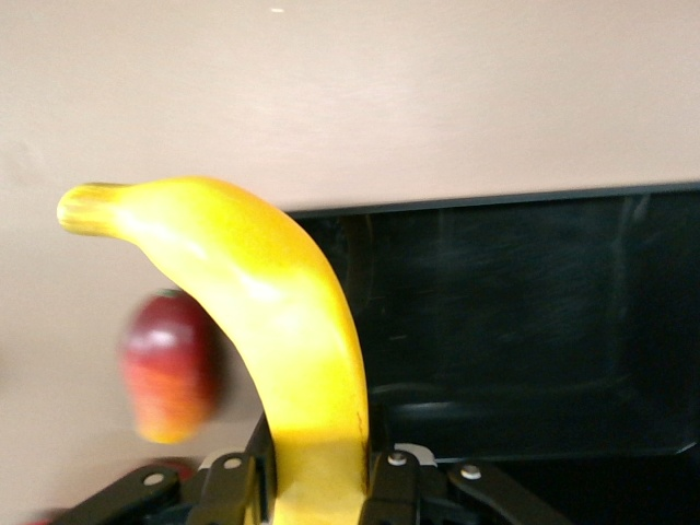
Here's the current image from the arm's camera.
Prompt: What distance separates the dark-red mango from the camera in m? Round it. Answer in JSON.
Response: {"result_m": 0.28}

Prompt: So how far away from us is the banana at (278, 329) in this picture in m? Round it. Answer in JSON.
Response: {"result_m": 0.11}

